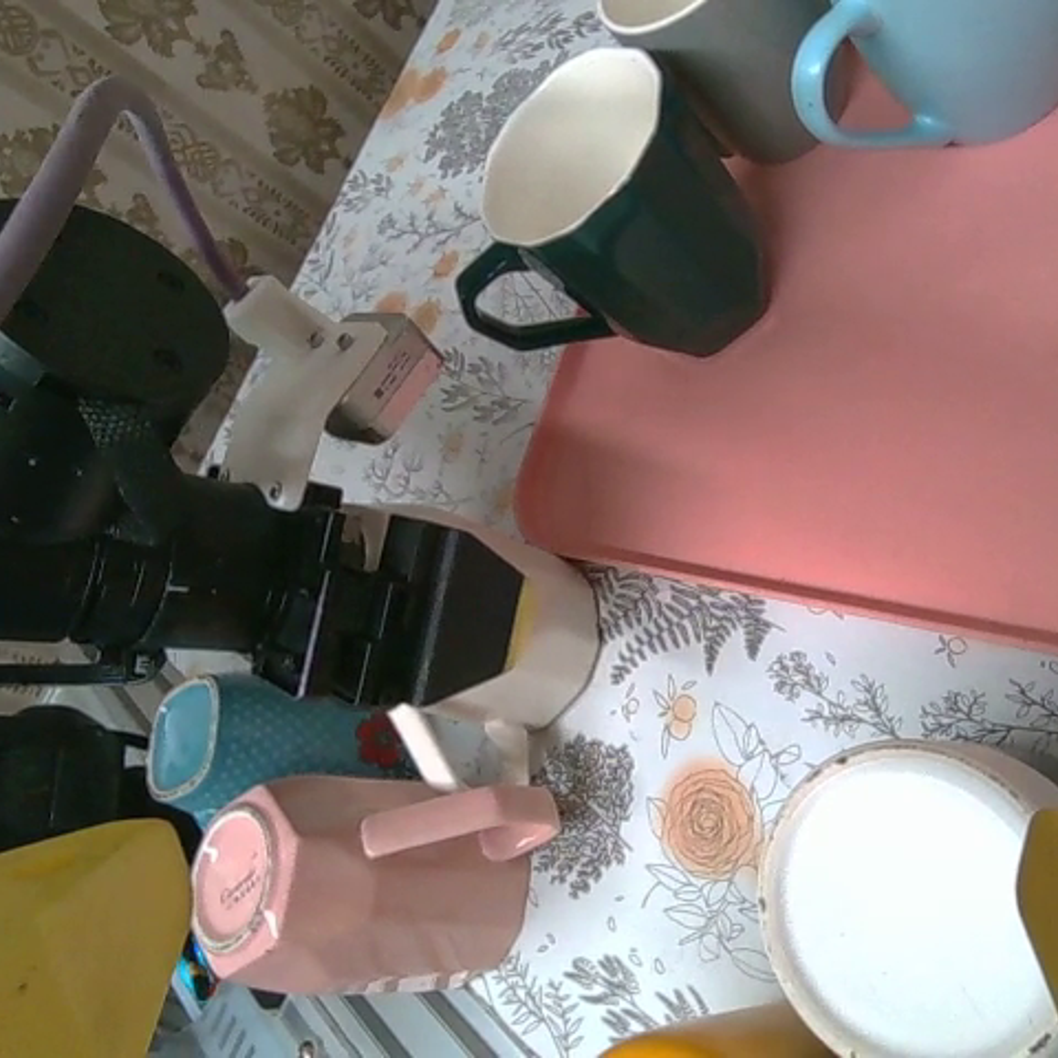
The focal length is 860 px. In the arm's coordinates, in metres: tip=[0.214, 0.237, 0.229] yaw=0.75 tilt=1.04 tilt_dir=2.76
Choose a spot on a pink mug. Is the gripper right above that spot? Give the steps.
Pink mug: pixel (378, 884)
Going straight down, the gripper lands at: (924, 895)
Error right in the image ≈ -0.194 m
Error up in the image ≈ 0.013 m
Image right, in the arm's axes = (cos(yaw), sin(yaw)) = (cos(0.75), sin(0.75)) = (0.732, 0.682)
Image up, in the arm's axes = (-sin(yaw), cos(yaw)) = (-0.682, 0.732)
Move = error right × image right + error up × image up = -0.194 × (0.732, 0.682) + 0.013 × (-0.682, 0.732) = (-0.151, -0.123) m
Goal = tip + move = (0.214, 0.237) + (-0.151, -0.123) = (0.063, 0.114) m
Distance to move = √((-0.151)² + (-0.123)²) = 0.195 m
Lined up (within 0.02 m)? 0.195 ≥ 0.02, so no
